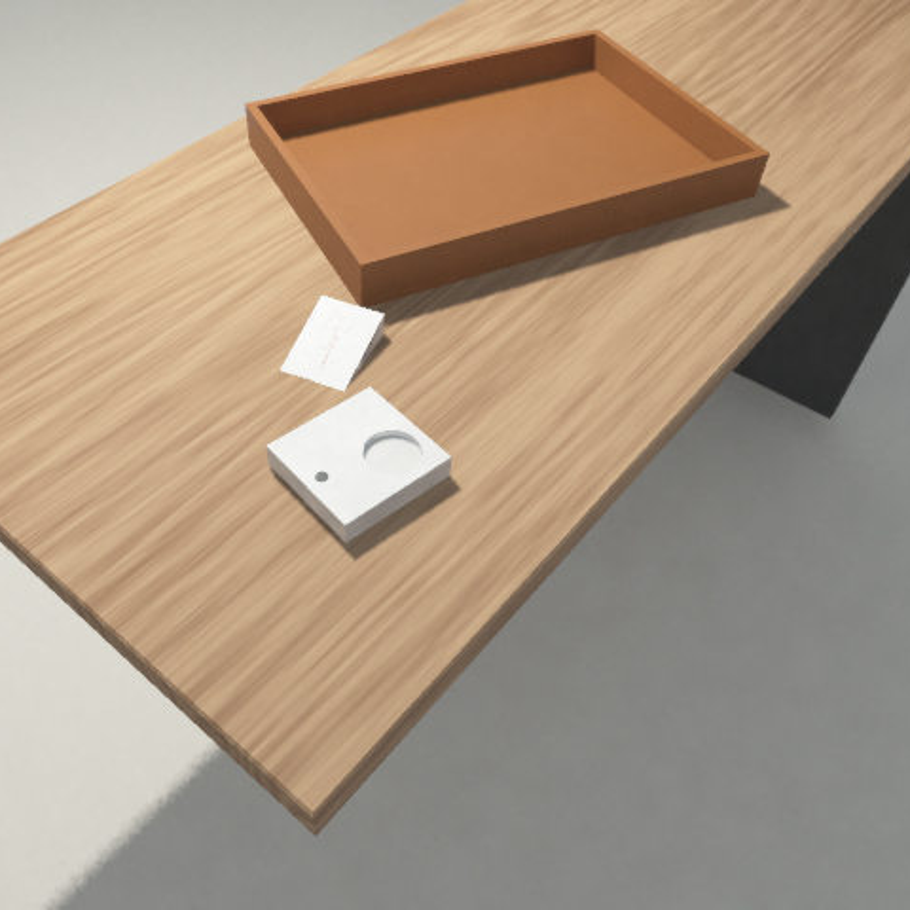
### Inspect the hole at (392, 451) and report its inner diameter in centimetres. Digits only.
4.0

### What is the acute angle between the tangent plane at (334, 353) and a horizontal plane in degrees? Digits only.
15

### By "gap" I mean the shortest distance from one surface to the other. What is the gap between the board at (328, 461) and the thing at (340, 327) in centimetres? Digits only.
2.3

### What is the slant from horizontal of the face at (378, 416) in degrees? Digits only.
0

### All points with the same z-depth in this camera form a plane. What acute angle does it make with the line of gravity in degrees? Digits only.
48

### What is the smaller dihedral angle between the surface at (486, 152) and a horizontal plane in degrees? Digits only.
0

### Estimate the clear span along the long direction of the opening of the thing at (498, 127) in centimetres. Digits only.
38.1

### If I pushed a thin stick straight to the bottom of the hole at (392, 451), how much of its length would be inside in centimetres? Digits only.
0.5

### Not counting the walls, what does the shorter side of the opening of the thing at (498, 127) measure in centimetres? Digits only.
25.9

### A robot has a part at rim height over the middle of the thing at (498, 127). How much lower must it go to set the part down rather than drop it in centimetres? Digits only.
3.5

